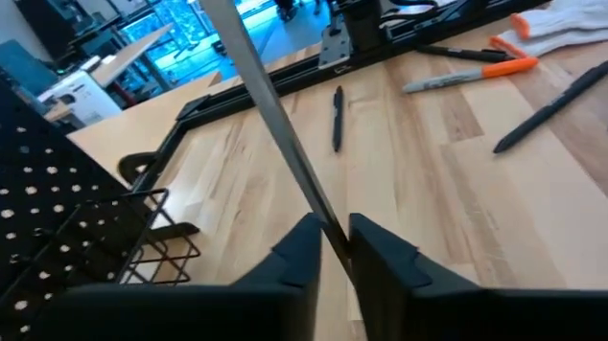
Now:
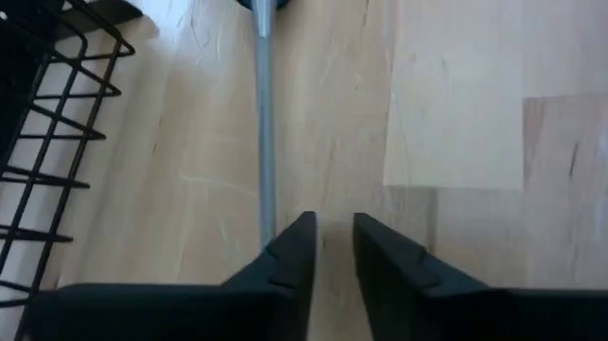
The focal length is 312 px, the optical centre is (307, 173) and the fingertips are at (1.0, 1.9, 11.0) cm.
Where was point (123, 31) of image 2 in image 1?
[192, 239]
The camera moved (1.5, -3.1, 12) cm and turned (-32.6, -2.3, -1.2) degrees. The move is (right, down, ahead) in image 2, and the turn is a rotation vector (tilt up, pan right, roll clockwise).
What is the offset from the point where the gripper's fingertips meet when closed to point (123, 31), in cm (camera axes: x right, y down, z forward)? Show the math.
Match in image 1: (192, 239)
Lens distortion: small
With the camera's turn undone = (192, 239) rotated by (32.6, 2.3, 1.2) degrees = (202, 53)
Disparity in x = 202 - 123 = 79 px
Pixels from centre = 202 - 307 = -105 px
Depth = (focal length * move right - pixels from centre * move ahead) / disparity = (312 * 1.5 - (-105) * 12) / 79 = (468 - (-1260)) / 79 = 1728 / 79 = 21.9 cm
Right of the camera ~ -13.1 cm
Down from the camera ~ -10.2 cm
Offset = (right, down, depth) - fingertips = (-13.1, -10.2, 21.9) - (1.0, 1.9, 11.0) = (-14.1, -12.1, 10.9) cm
Would closing now pinch that exact spot? no
